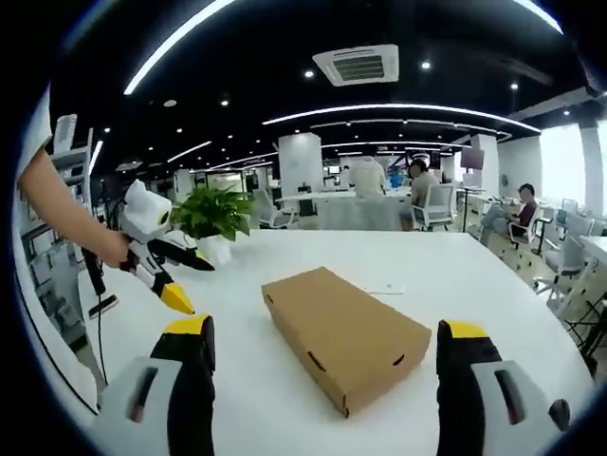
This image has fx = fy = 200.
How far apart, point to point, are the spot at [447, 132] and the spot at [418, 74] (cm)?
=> The distance is about 374.0 cm.
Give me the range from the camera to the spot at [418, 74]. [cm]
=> Its depth is about 210.7 cm.
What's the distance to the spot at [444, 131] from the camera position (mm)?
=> Roughly 4794 mm.
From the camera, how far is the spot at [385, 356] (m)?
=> I'd estimate 0.201 m.
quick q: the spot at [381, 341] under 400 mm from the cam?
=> yes
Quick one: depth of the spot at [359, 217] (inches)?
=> It's about 119.3 in away.
